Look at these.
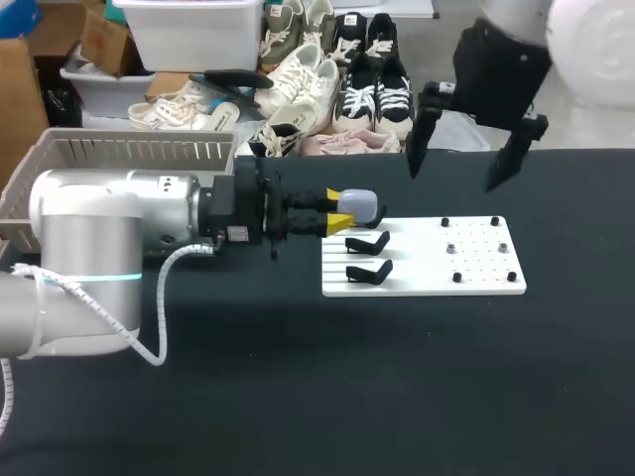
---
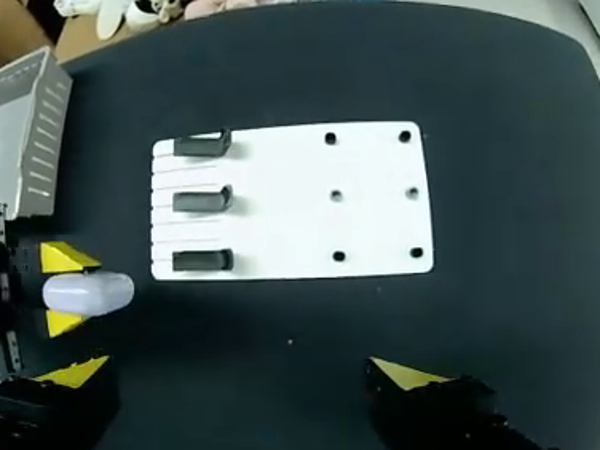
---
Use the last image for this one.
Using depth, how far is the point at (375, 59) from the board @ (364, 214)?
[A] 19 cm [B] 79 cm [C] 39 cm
[A] 19 cm
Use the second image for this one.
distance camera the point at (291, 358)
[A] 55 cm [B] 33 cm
[B] 33 cm
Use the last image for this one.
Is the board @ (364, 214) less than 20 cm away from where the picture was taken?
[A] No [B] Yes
[A] No
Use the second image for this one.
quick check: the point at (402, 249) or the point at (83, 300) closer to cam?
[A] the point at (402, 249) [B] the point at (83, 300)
[B] the point at (83, 300)
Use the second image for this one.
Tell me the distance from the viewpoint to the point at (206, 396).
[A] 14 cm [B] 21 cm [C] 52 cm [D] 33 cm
[D] 33 cm
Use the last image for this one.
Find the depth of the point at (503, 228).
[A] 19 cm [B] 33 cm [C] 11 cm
[B] 33 cm
